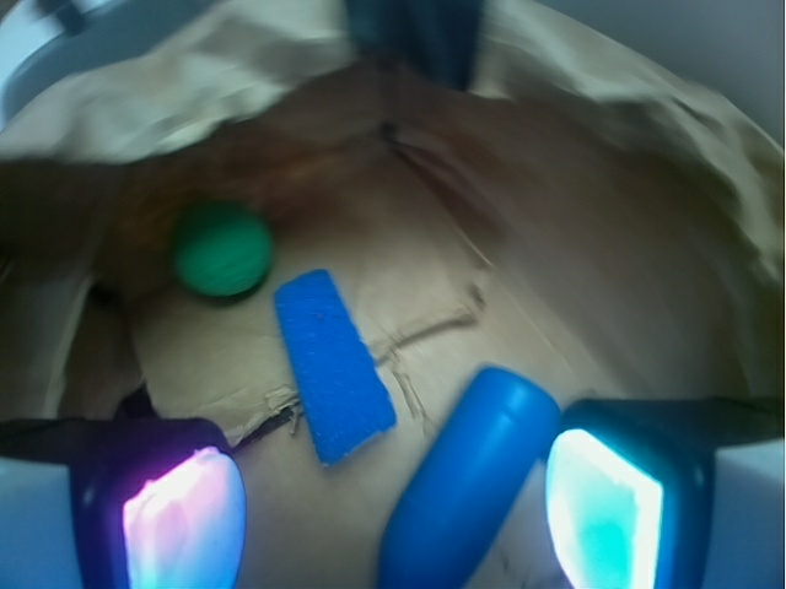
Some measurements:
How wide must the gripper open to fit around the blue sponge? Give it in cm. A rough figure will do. Somewhere near 3 cm.
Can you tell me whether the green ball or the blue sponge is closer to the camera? The blue sponge is closer to the camera.
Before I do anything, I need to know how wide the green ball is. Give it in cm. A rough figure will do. About 4 cm across.
